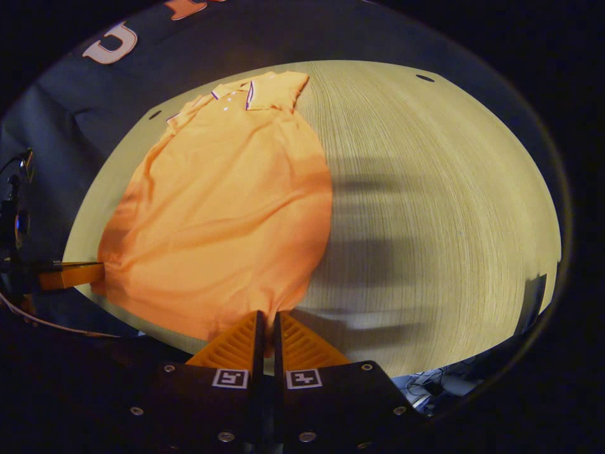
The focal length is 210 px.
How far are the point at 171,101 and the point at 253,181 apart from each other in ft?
2.108

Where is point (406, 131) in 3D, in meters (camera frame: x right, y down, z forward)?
(0.136, -0.132, 0.201)

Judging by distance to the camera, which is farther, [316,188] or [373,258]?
[316,188]

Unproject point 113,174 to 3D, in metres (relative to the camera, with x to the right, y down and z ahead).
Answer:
(-0.428, -0.149, 0.300)

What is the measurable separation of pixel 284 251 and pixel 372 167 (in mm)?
125

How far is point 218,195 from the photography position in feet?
0.618

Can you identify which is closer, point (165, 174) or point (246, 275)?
point (246, 275)

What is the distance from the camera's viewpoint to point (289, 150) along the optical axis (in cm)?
20.2

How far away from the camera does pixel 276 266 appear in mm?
144

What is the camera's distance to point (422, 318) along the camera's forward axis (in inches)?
4.58

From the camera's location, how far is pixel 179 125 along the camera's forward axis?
0.972 feet

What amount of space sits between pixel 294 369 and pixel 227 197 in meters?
0.171

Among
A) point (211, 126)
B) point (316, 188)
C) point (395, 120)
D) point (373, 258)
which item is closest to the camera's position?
point (373, 258)

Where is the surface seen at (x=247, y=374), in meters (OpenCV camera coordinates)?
(-0.018, 0.067, 0.058)

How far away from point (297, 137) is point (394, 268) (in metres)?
0.181

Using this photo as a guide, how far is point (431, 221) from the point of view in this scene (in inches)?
5.87

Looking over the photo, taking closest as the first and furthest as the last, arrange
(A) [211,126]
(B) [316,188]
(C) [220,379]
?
(C) [220,379]
(B) [316,188]
(A) [211,126]

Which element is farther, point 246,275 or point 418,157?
point 418,157

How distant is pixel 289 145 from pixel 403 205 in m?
0.136

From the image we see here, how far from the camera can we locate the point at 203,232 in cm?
16.5

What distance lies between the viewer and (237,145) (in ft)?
0.732

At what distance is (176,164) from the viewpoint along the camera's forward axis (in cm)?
23.0

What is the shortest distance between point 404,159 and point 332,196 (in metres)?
0.096
